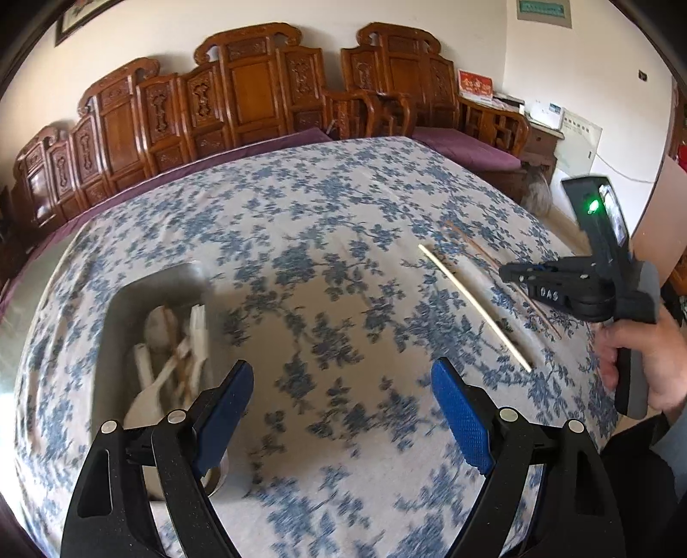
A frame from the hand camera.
The cream chopstick near [473, 302] vs the spot at pixel [235, 206], which is nearer the lens?
The cream chopstick near [473, 302]
Taking 200cm as the threshold, is the side cabinet near [545, 138] beyond it from the camera?
No
Verify: the table near [301, 206] has smaller depth from the camera than the spot at pixel [218, 131].
Yes
Depth difference? the spot at pixel [554, 185] vs. the grey tray near [129, 309]. [cm]
About 102.1cm
Quick one: the spot at pixel [490, 344] nearer the lens than the spot at pixel [403, 422]?
No
How far do you reckon the cream chopstick near [473, 302] is from the grey tray near [129, 309]? [cm]
About 36.5cm
So how far away from us is the spot at pixel [321, 367] in this picture? [cm]
About 21.3cm
Calculate the distance from the spot at pixel [321, 367] to the side cabinet near [545, 138]. [cm]
About 175.6cm
